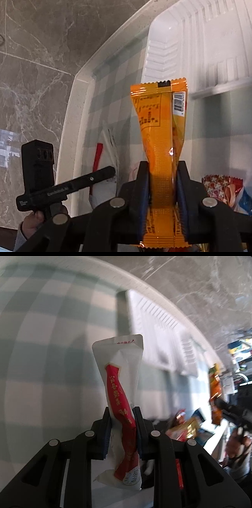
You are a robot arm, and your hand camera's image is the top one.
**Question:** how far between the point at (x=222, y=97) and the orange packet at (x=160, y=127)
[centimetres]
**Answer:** About 12.8 cm.

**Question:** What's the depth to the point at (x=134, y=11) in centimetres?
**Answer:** 33.7 cm from the camera.

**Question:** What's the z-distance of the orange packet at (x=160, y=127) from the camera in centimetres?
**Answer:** About 11.1 cm from the camera.

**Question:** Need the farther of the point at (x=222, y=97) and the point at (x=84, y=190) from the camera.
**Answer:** The point at (x=84, y=190) is the more distant one.

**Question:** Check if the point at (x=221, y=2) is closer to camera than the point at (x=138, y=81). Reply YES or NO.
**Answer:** YES

